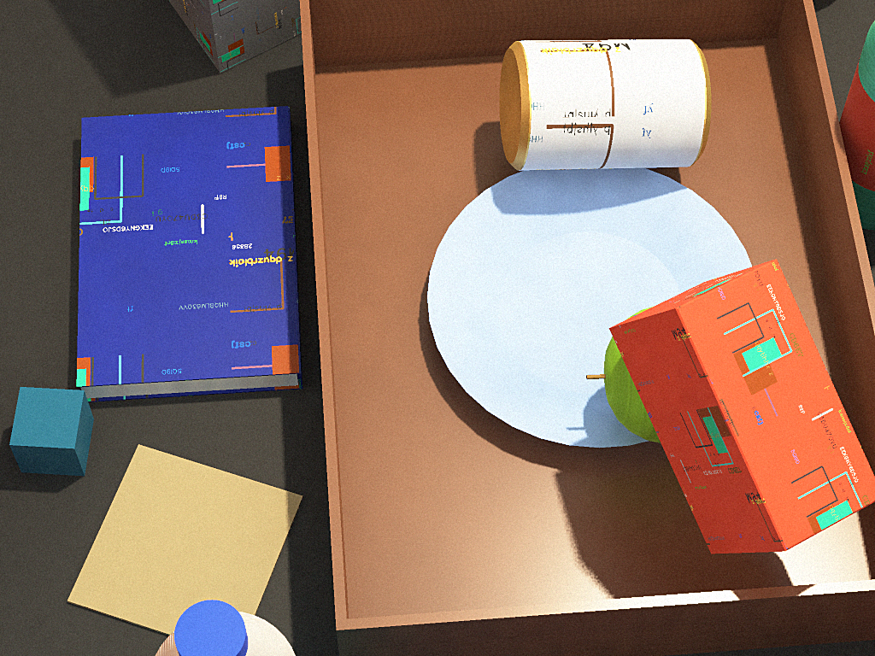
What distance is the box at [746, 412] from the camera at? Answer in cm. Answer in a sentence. The picture puts the box at [746, 412] at a depth of 93.7 cm.
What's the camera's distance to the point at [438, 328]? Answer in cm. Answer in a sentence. The point at [438, 328] sits 110.7 cm from the camera.
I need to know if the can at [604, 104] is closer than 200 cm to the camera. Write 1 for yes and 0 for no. 1
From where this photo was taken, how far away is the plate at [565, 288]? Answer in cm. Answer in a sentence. In camera coordinates, the plate at [565, 288] has a depth of 113.8 cm.
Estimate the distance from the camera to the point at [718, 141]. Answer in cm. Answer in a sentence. The estimated depth of the point at [718, 141] from the camera is 119.3 cm.
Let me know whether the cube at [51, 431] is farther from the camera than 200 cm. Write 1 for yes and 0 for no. 0
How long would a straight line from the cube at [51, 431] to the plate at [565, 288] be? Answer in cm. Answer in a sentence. The cube at [51, 431] and the plate at [565, 288] are 30.3 cm apart.
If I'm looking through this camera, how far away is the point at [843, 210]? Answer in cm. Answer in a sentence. Along the camera's viewing axis, the point at [843, 210] is 109.3 cm out.
